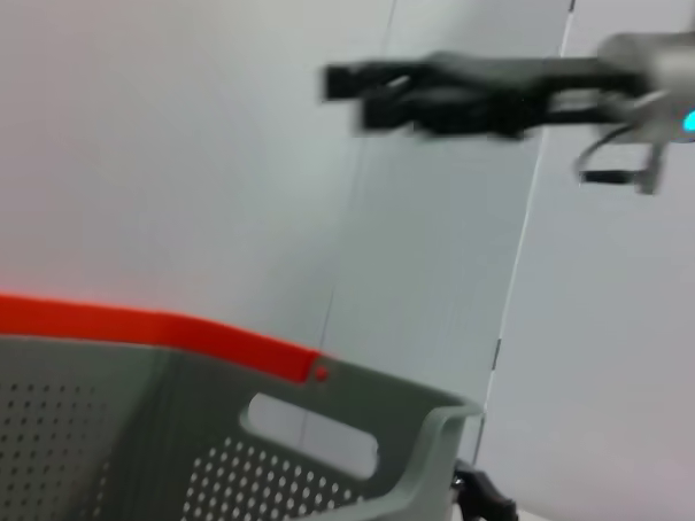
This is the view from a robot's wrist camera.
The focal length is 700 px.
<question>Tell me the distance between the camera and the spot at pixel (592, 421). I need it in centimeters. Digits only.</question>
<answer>87.3</answer>
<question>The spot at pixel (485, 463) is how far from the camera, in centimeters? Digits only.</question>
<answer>93.4</answer>
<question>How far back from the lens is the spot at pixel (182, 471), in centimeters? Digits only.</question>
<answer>47.7</answer>
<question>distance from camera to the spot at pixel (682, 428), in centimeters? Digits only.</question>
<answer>82.3</answer>
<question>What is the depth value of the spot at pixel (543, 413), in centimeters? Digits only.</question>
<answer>90.2</answer>
